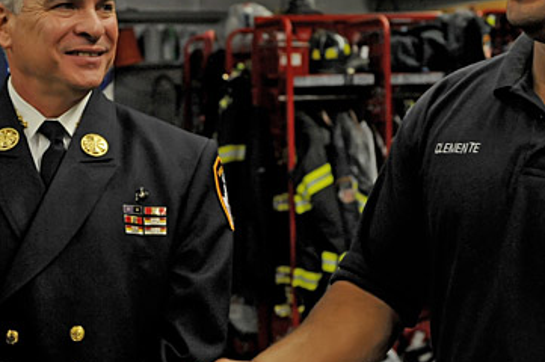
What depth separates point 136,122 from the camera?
7.64ft

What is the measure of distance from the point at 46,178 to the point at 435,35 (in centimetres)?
438

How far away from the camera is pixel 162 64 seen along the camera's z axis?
10331 mm

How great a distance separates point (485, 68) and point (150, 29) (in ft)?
36.8

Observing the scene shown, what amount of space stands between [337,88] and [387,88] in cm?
42

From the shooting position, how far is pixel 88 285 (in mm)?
2088

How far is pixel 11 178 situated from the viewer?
84.9 inches

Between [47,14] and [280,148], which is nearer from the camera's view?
[47,14]

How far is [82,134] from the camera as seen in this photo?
2231 millimetres

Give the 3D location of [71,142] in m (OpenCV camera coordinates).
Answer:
(-0.45, -0.09, 2.21)

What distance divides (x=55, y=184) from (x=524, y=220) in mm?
1006

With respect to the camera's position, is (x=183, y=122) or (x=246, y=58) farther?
(x=183, y=122)

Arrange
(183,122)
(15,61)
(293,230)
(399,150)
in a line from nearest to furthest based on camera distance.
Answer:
(399,150)
(15,61)
(293,230)
(183,122)

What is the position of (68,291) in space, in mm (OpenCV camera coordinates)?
(-427, 232, 2071)

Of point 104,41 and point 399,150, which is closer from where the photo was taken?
point 399,150

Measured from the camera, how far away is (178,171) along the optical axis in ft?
7.36

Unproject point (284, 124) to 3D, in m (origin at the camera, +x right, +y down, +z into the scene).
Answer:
(0.07, -0.33, 5.83)

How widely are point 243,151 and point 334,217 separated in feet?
2.61

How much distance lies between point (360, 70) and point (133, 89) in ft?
15.6

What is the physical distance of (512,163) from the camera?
1.70 metres

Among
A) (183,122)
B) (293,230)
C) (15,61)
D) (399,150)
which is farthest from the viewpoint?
(183,122)

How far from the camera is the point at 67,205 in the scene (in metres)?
2.11

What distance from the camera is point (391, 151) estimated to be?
1.99 meters
